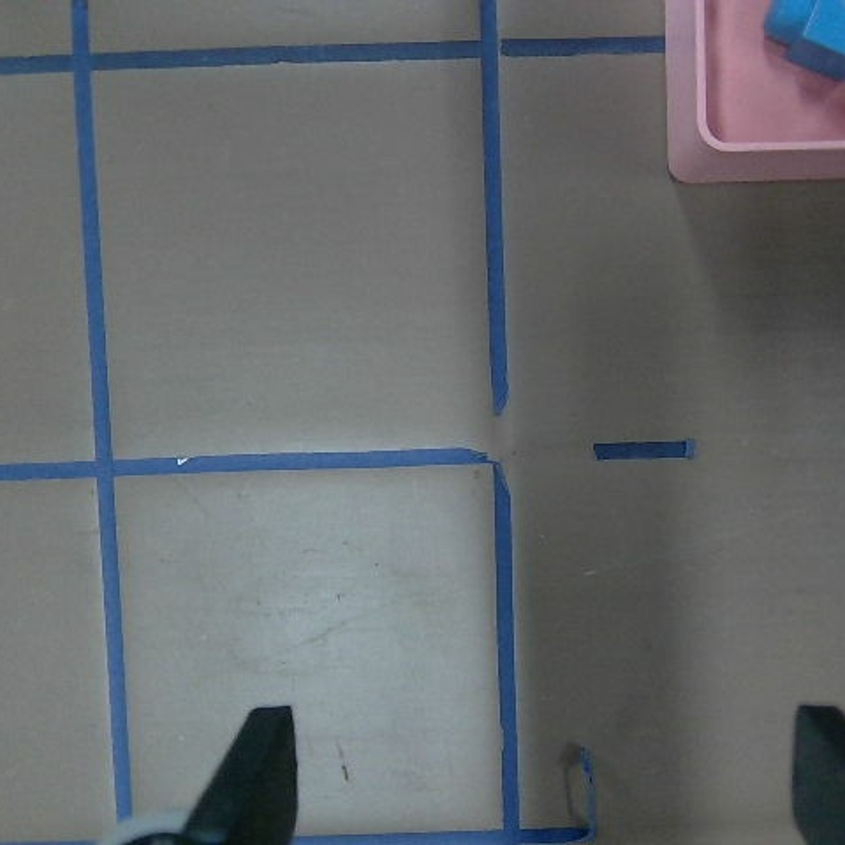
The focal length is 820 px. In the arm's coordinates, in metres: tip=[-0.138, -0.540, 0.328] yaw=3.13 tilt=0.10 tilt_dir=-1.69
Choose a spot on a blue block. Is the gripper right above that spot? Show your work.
Blue block: pixel (840, 34)
Spot straight below the gripper: (506, 512)
Gap right in the picture ≈ 0.185 m
Gap up in the picture ≈ 0.264 m
Picture right, in the arm's axes = (cos(yaw), sin(yaw)) = (cos(3.13), sin(3.13)) = (-1.000, 0.012)
Picture up, in the arm's axes = (-sin(yaw), cos(yaw)) = (-0.012, -1.000)
Move = gap right × picture right + gap up × picture up = 0.185 × (-1.000, 0.012) + 0.264 × (-0.012, -1.000) = (-0.188, -0.262) m
New position = tip + move = (-0.138, -0.540) + (-0.188, -0.262) = (-0.326, -0.802) m
Length of the move = √((-0.188)² + (-0.262)²) = 0.322 m
Lined up (within 0.02 m)? 0.322 ≥ 0.02, so no
